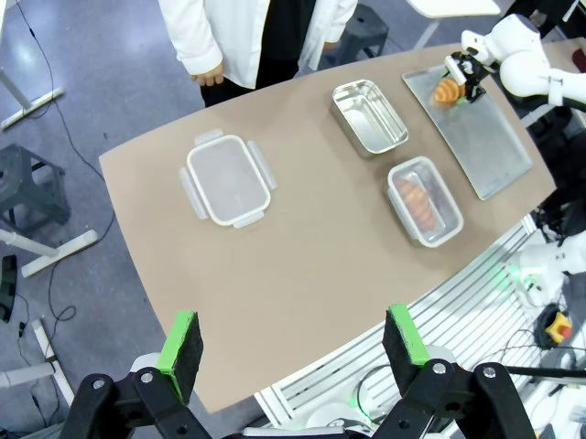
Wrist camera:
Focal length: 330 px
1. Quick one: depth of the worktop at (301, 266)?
66.2 cm
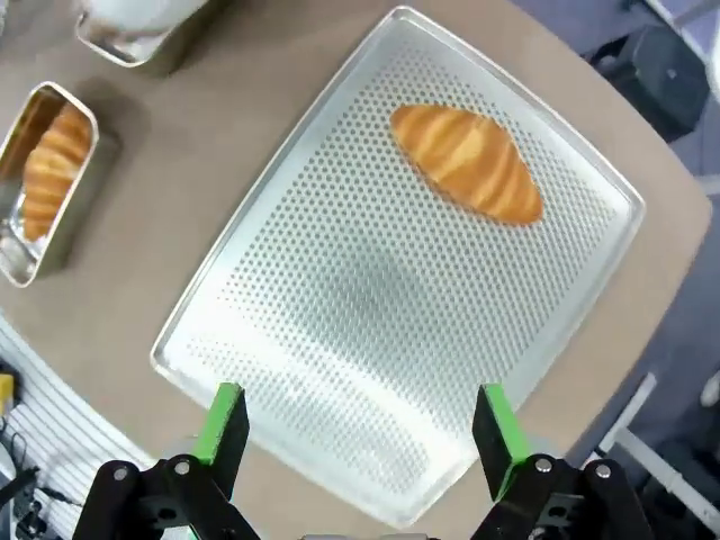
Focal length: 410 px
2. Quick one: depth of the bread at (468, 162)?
29.1 cm
